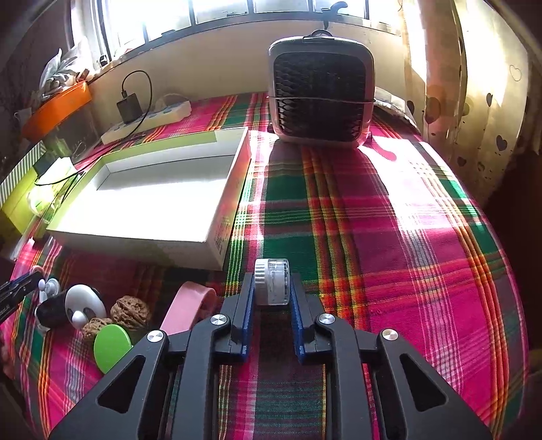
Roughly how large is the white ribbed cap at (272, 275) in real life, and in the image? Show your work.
Physical size ≈ 2.7 cm
Edges: (272, 258), (272, 306)
Size in pixels = 306 - 258 = 48 px
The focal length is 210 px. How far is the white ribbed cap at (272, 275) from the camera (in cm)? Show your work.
Depth = focal length × physical size / size in pixels = 210 × 2.7 / 48 = 11.8 cm
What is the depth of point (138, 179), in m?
0.227
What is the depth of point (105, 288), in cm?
13.4
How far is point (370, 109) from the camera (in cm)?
17.7
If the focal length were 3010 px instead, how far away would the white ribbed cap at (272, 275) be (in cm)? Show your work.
Depth = focal length × physical size / size in pixels = 3010 × 2.7 / 48 = 169.3 cm
